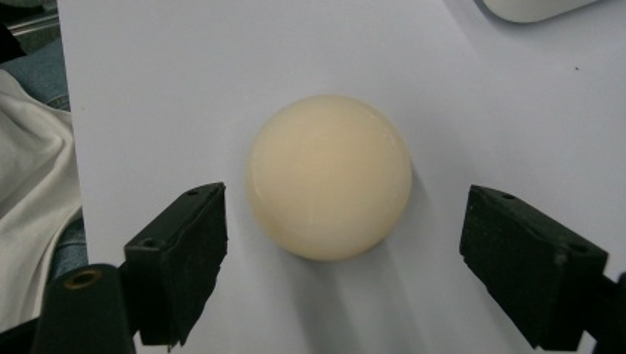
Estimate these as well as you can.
Find out if the pale cloth seen at (28,199) is farther than 0.1 meters from the camera
Return a boolean.
Answer:
True
Find out if the surface at (253,130) is farther than 0.3 meters from the camera
Return a boolean.
Answer:
False
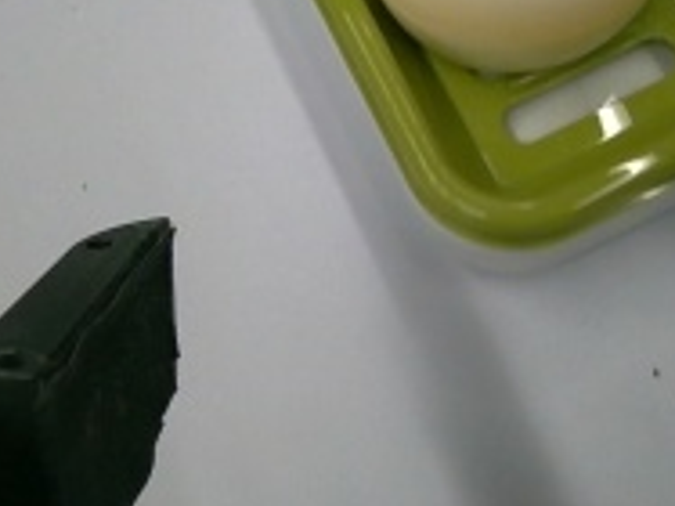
Find out if the surface at (337,475) is farther than 0.3 meters from the camera
Return a boolean.
Answer:
False
Find out if the surface at (5,103) is farther than 0.4 meters from the camera
Return a boolean.
Answer:
False
